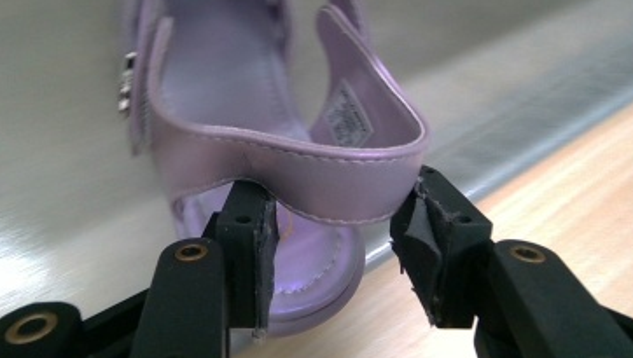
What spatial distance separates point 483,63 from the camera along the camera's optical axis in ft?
0.597

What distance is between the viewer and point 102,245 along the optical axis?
13.1 centimetres

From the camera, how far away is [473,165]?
0.156 meters

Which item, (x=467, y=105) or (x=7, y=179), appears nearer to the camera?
(x=7, y=179)

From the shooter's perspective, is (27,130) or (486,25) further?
(486,25)

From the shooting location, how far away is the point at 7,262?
125 mm

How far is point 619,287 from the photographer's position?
14.9 cm

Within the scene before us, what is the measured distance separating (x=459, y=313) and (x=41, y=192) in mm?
144

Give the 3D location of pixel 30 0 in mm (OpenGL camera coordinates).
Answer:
(-134, 84, -170)

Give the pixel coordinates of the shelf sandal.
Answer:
[282, 149]

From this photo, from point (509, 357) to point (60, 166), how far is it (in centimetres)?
15.4

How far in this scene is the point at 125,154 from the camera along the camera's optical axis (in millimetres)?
145

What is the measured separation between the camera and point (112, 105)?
15.3 centimetres

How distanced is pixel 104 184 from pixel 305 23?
0.115 m

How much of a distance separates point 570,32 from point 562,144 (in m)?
0.070

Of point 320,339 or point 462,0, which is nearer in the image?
point 320,339

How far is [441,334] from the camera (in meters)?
0.134

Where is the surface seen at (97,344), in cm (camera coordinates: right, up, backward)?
(-3.7, -2.8, -6.2)
